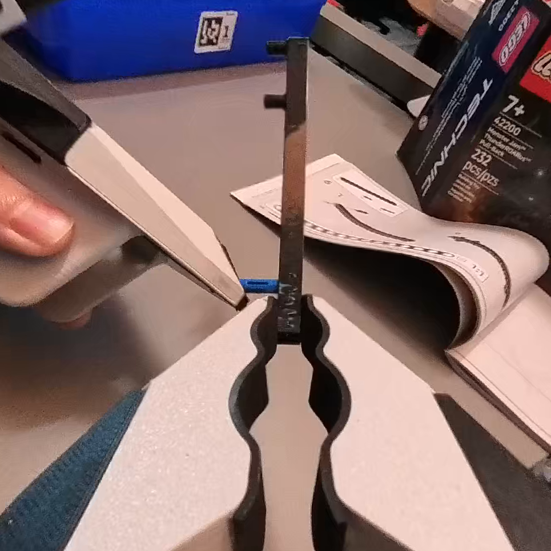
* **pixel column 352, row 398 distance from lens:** 9 cm
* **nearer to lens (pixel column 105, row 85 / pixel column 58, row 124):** pixel column 58, row 124
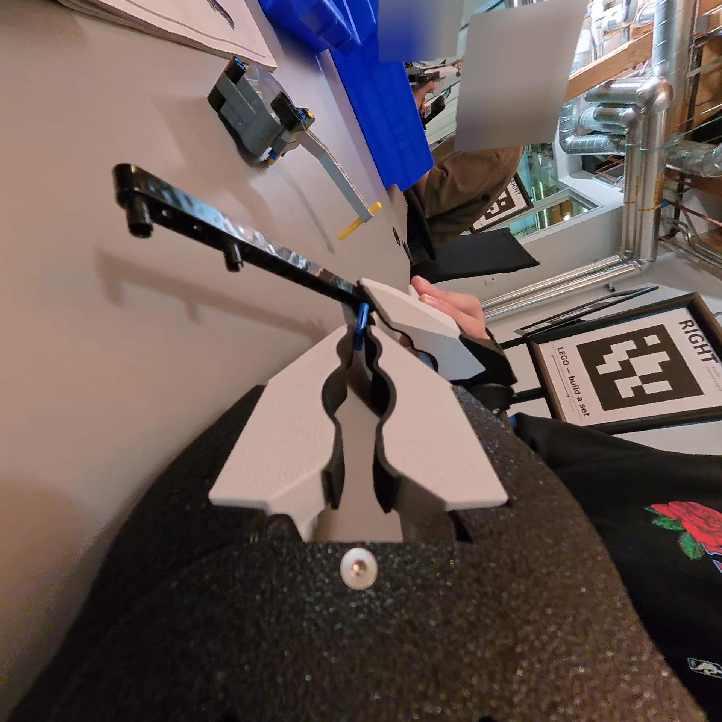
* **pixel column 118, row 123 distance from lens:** 11 cm
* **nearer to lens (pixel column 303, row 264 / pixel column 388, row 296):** pixel column 303, row 264
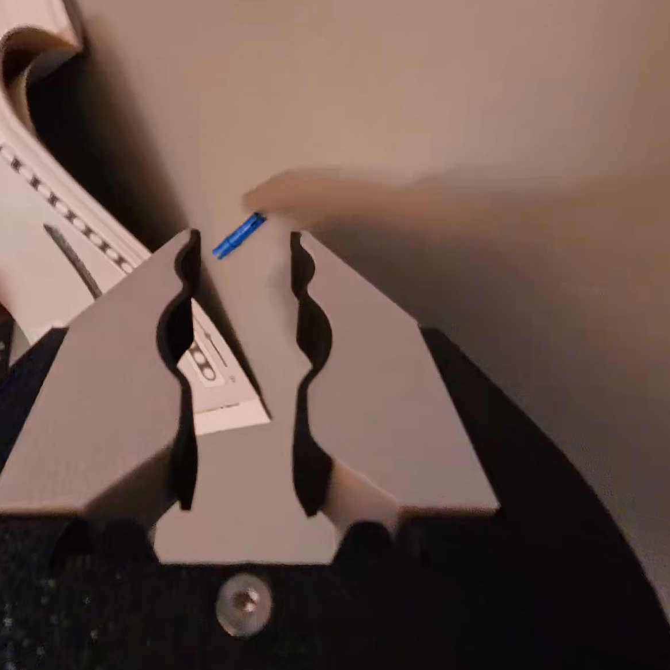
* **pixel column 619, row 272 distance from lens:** 14 cm
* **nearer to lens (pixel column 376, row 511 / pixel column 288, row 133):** pixel column 376, row 511
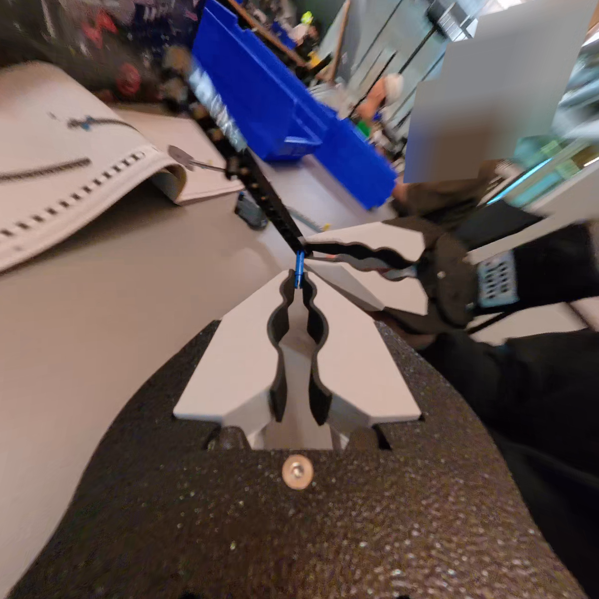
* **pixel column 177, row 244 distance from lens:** 21 cm
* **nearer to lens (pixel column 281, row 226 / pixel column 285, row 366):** pixel column 281, row 226
